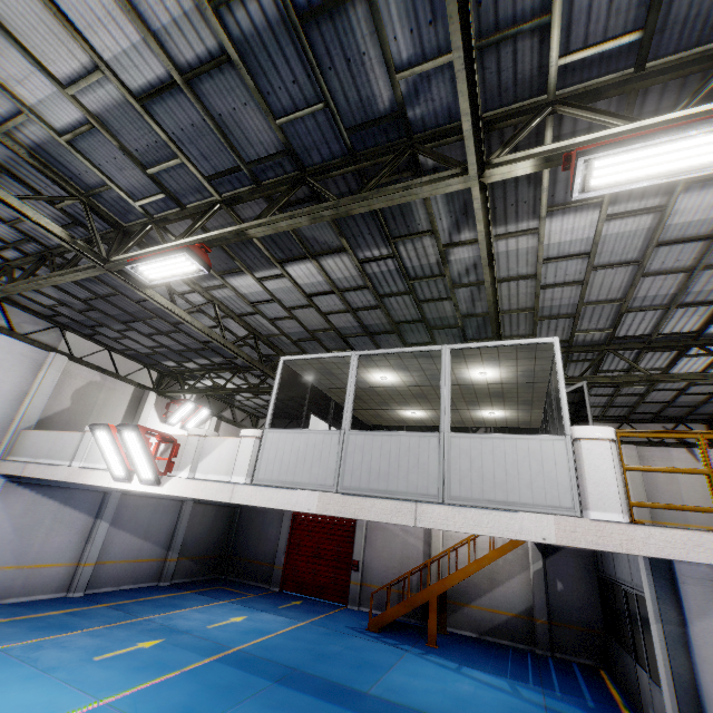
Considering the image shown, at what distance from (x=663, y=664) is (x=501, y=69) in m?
10.7

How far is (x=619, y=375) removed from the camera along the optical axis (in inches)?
384

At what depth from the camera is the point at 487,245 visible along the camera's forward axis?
18.8 feet

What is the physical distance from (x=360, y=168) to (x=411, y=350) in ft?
11.6

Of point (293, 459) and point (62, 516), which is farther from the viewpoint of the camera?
point (62, 516)

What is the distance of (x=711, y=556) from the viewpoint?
454cm

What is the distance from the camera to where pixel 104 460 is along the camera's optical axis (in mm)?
8852

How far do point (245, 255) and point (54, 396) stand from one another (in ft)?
33.9

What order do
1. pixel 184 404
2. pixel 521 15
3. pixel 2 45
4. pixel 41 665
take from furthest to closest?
pixel 184 404, pixel 41 665, pixel 2 45, pixel 521 15

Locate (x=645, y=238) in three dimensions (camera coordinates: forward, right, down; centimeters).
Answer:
(670, 543, -221)

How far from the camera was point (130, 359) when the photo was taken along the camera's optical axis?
1577cm

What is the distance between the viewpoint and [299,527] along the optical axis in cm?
1939

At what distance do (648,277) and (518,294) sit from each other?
8.34ft

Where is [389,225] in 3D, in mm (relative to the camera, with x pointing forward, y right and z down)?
(7137, 658, -2621)

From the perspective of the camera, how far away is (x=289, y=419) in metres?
22.6

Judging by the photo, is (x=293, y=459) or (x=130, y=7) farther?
(x=293, y=459)

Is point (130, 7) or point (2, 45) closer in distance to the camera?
point (130, 7)

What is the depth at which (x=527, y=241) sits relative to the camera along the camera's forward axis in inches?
279

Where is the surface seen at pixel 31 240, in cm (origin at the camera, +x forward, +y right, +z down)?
(884, -806, -289)

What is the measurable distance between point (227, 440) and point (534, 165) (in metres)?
7.92

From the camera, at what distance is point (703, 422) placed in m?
14.6

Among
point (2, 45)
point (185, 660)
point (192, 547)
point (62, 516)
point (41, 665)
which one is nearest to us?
point (2, 45)

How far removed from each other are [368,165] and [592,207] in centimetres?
398
